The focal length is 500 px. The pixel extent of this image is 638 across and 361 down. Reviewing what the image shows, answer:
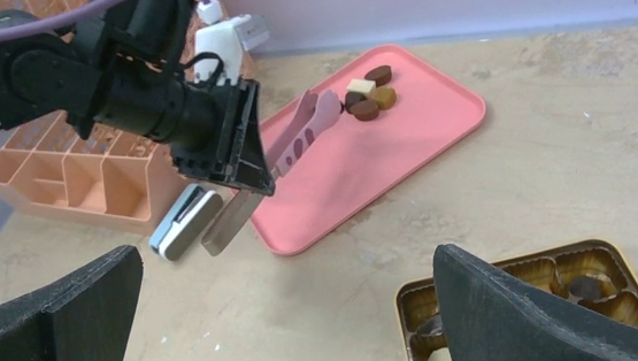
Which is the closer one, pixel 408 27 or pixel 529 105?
pixel 529 105

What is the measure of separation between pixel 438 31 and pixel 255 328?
0.48m

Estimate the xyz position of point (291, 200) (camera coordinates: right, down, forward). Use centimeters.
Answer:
(-3.4, 2.5, 60.7)

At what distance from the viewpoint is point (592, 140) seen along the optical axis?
52.9cm

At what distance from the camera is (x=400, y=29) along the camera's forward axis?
740mm

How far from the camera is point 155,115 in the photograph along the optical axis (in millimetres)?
396

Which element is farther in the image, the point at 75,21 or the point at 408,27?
the point at 408,27

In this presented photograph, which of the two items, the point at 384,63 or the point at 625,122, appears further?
the point at 384,63

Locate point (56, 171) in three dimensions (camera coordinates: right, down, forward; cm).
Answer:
(-38.5, -1.3, 71.1)

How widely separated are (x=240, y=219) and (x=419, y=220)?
0.618 ft

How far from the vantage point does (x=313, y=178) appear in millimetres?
618

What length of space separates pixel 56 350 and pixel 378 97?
1.924ft

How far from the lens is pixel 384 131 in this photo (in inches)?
24.72

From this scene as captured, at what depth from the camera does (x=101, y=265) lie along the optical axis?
4.72 inches

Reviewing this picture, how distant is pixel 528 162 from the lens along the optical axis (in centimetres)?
53.8

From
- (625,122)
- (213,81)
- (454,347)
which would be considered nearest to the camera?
(454,347)

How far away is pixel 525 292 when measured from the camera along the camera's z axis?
103 millimetres

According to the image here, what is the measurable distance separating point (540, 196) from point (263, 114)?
1.285ft

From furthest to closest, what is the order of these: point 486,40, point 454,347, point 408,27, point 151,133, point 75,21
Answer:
point 408,27 → point 486,40 → point 151,133 → point 75,21 → point 454,347

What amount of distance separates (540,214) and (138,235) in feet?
1.60

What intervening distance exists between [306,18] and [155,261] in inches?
16.68

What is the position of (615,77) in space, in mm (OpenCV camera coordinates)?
(326, -113, 570)

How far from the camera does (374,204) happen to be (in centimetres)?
56.8
